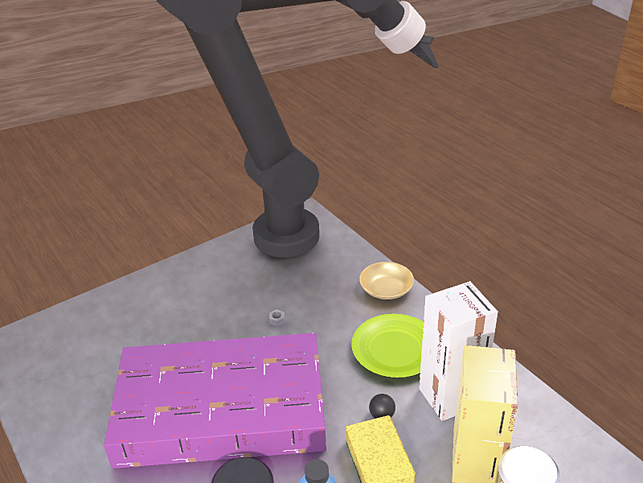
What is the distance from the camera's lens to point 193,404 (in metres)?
1.071

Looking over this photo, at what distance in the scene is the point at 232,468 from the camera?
3.297 feet

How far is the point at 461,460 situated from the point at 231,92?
26.23 inches

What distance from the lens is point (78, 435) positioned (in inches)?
43.32

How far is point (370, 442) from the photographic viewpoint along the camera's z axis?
1.028 m

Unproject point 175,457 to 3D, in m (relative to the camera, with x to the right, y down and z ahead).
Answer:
(-0.208, 0.308, 1.047)

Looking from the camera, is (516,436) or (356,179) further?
(356,179)

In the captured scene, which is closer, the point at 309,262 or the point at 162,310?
the point at 162,310

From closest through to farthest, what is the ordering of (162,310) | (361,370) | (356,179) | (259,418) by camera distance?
(259,418) < (361,370) < (162,310) < (356,179)

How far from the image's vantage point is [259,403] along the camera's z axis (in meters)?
1.068

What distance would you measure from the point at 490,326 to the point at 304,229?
518mm

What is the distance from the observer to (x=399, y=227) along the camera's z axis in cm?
264.9

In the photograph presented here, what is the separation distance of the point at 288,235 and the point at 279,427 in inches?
18.60

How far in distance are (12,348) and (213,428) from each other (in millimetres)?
439

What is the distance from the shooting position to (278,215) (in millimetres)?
1389

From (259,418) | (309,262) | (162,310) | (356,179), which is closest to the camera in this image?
(259,418)

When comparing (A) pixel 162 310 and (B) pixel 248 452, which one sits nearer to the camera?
(B) pixel 248 452

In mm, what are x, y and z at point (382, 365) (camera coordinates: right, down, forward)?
(98, 200, 1179)

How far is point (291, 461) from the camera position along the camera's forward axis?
3.449 ft

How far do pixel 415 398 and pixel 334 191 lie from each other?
1767 mm

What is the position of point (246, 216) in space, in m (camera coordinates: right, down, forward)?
(-0.280, -0.091, 2.734)

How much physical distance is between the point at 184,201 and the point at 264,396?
1845 mm

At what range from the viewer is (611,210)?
268.6 centimetres
